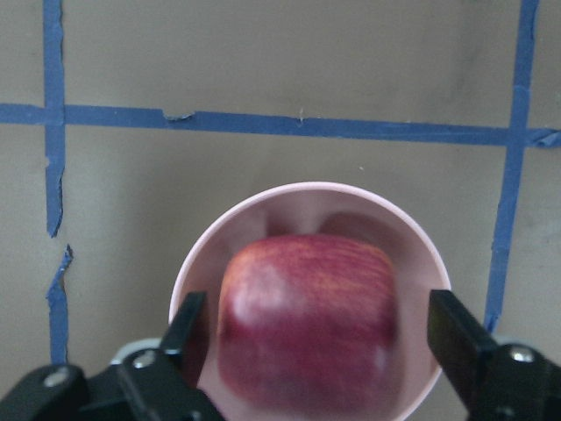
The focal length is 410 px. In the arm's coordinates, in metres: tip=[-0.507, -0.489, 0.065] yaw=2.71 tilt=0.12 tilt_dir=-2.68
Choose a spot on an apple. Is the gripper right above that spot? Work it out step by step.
Apple: pixel (307, 306)
Spot straight below the gripper: (313, 298)
Gap right in the picture ≈ -0.003 m
Gap up in the picture ≈ -0.003 m
Picture right, in the arm's axes = (cos(yaw), sin(yaw)) = (cos(2.71), sin(2.71)) = (-0.908, 0.418)
Picture up, in the arm's axes = (-sin(yaw), cos(yaw)) = (-0.418, -0.908)
Move = gap right × picture right + gap up × picture up = -0.003 × (-0.908, 0.418) + (-0.003) × (-0.418, -0.908) = (0.004, 0.001) m
Target = tip + move = (-0.507, -0.489) + (0.004, 0.001) = (-0.503, -0.488) m
Distance to move = √(0.004² + 0.001²) = 0.004 m
Lined up (within 0.02 m)? 0.004 < 0.02, so yes
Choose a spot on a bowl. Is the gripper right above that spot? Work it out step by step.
Bowl: pixel (310, 206)
Spot straight below the gripper: (313, 298)
Gap right in the picture ≈ 0.004 m
Gap up in the picture ≈ 0.034 m
Picture right, in the arm's axes = (cos(yaw), sin(yaw)) = (cos(2.71), sin(2.71)) = (-0.908, 0.418)
Picture up, in the arm's axes = (-sin(yaw), cos(yaw)) = (-0.418, -0.908)
Move = gap right × picture right + gap up × picture up = 0.004 × (-0.908, 0.418) + 0.034 × (-0.418, -0.908) = (-0.018, -0.029) m
Target = tip + move = (-0.507, -0.489) + (-0.018, -0.029) = (-0.525, -0.518) m
Distance to move = √((-0.018)² + (-0.029)²) = 0.034 m
Lined up (within 0.02 m)? 0.034 ≥ 0.02, so no
